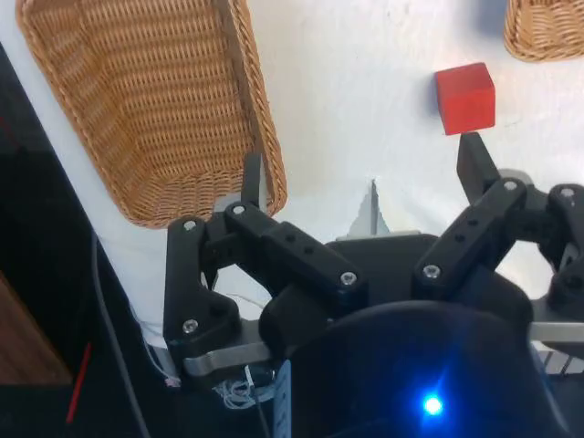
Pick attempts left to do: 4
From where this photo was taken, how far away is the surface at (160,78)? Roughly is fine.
582 mm
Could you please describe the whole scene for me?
A black robotic gripper with a glowing blue light reaches over a white surface. A large wicker basket is on the left, part of another is at the top right, and a red cube sits on the right. The area beyond the surface on the left is dark, with some cables visible.
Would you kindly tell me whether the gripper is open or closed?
It is open.
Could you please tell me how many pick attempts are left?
4 pick attempts
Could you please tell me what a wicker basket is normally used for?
It is normally used for holding or carrying things.
